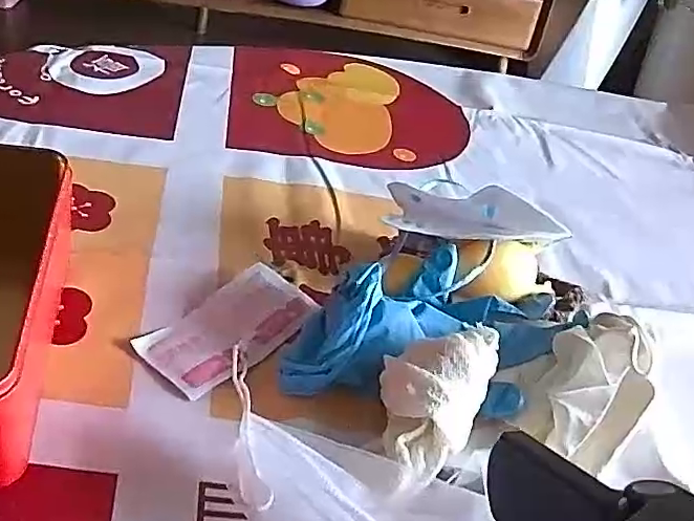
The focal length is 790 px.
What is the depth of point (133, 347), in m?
0.402
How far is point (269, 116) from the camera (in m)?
0.631
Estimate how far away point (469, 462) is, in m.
0.365
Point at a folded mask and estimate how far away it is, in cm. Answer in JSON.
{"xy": [467, 213], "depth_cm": 44.0}
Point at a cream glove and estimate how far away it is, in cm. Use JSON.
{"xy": [591, 381], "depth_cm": 36.3}
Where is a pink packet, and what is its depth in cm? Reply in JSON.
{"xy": [225, 329], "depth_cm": 41.9}
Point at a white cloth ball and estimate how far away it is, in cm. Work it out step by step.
Pixel: (440, 392)
Opposite edges: (379, 382), (475, 419)
Size in the image = sqrt((475 - 379)^2 + (419 - 382)^2) = 103 px
True size ≈ 4.9 cm
Depth = focal length * true size / size in the image = 790 * 4.9 / 103 = 37.6 cm
